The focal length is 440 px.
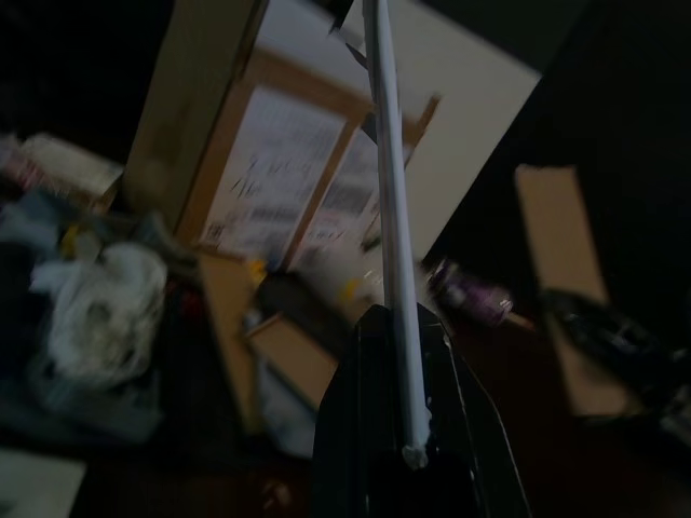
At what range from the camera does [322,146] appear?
381 millimetres

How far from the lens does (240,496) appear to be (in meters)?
0.218

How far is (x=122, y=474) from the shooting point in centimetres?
19.8

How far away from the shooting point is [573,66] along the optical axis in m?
0.790

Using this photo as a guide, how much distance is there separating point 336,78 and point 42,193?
0.731 feet

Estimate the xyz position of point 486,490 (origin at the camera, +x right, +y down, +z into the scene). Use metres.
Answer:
(0.019, 0.032, 0.060)

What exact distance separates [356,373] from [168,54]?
364 mm

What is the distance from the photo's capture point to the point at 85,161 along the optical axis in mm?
395

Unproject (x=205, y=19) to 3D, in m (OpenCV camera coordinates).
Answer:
(-0.106, -0.174, 0.325)

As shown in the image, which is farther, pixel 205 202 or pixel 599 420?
pixel 205 202

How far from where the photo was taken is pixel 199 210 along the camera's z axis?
34.0 cm

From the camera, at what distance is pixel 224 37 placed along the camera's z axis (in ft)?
1.015

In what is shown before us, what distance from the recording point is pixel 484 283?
1.940 ft

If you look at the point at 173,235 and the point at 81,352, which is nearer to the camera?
the point at 81,352

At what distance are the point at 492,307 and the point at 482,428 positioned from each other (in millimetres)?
527

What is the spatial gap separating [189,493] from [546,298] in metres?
0.211

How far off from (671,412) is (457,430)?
21.7 cm

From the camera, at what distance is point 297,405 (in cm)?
26.3

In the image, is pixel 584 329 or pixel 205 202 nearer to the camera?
pixel 584 329

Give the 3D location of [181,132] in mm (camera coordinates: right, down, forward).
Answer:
(-128, -95, 338)

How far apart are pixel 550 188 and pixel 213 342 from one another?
9.33 inches
